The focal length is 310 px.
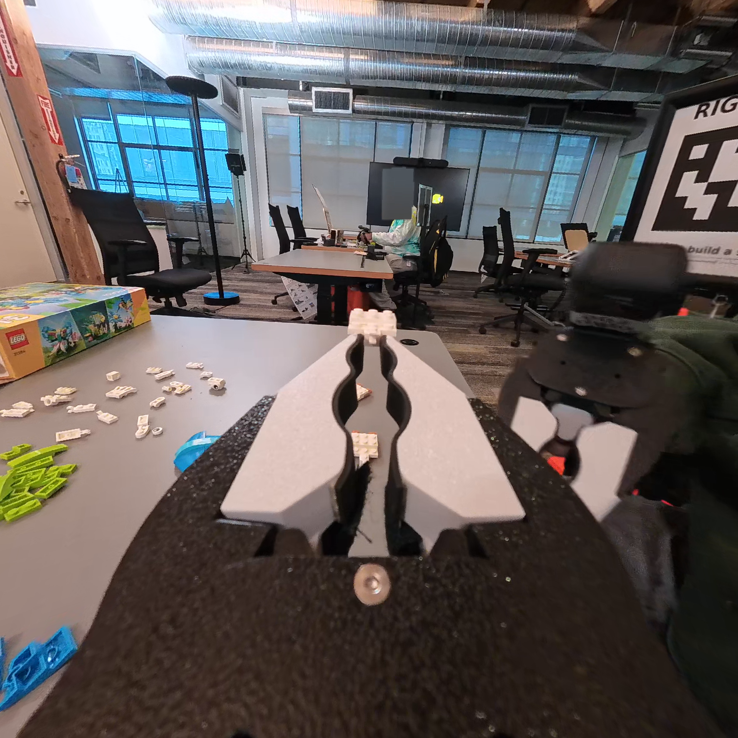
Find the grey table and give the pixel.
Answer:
[240,359]

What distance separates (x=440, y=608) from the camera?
47mm

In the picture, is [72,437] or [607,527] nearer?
[72,437]

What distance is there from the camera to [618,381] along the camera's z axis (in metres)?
0.195

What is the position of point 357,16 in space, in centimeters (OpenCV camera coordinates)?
(-12.1, -375.6, 330.1)

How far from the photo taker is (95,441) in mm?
272

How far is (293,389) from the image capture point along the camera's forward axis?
9.9 cm

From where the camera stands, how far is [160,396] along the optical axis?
0.348m

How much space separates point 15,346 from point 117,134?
6.646 m

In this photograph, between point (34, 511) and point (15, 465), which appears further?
point (15, 465)

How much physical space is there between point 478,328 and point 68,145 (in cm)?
625.3

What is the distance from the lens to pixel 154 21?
341.2cm

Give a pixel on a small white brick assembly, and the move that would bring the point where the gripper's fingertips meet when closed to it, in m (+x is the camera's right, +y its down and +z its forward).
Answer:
[372, 323], offset (0.001, -0.007, 0.001)

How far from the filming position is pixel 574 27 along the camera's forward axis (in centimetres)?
330.5

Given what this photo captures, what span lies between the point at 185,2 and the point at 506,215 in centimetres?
402.5

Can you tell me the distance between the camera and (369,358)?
1.599 feet

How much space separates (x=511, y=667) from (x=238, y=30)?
5.341 metres

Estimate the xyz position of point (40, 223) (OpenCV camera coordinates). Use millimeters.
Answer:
(-3965, -1750, 3734)

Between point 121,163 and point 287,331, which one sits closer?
point 287,331

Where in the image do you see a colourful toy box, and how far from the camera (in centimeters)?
(68, 323), 41.9 centimeters
